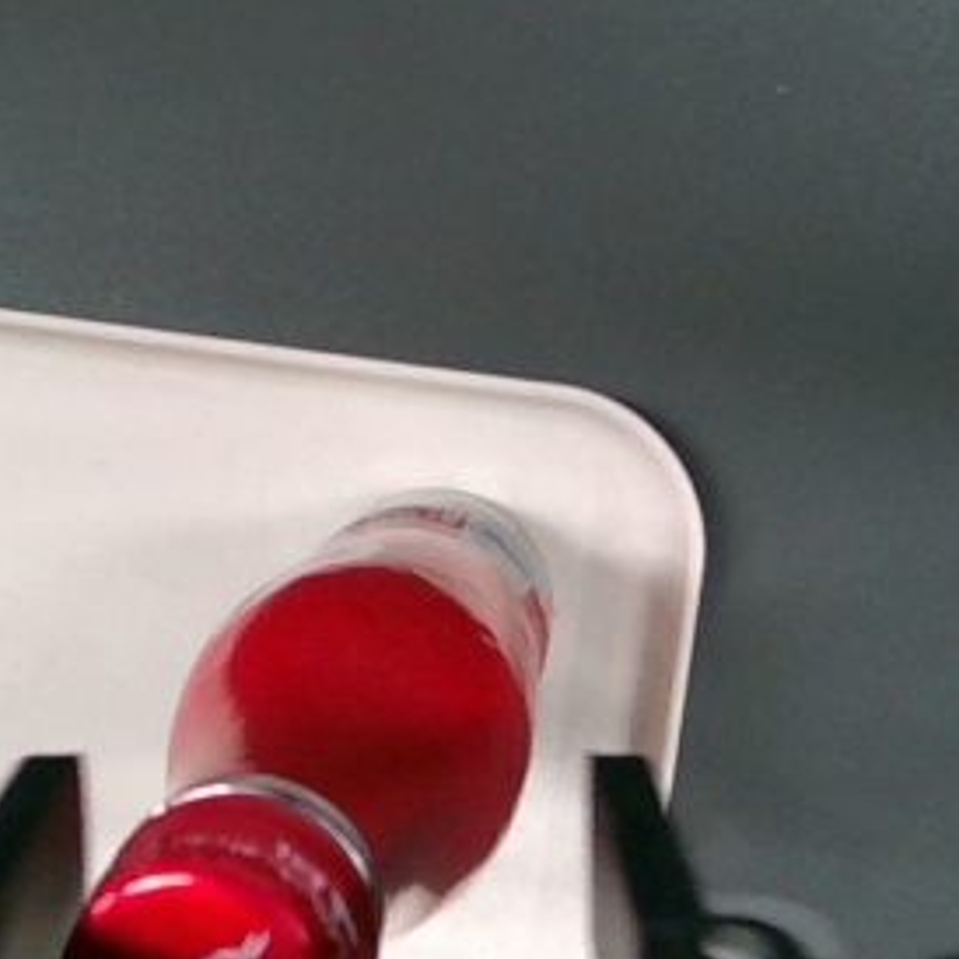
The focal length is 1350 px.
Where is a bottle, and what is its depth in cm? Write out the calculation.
Position in the image: (351, 740)
Endpoints: (170, 738), (458, 882)
Apparent size = √((458 − 170)² + (882 − 738)²) = 322 px
Physical size ≈ 4.4 cm
Depth = focal length × physical size ÷ apparent size = 1350 × 4.4 ÷ 322 = 18.4 cm
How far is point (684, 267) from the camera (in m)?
0.31
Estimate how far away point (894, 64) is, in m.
0.30
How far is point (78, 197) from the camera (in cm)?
32.0
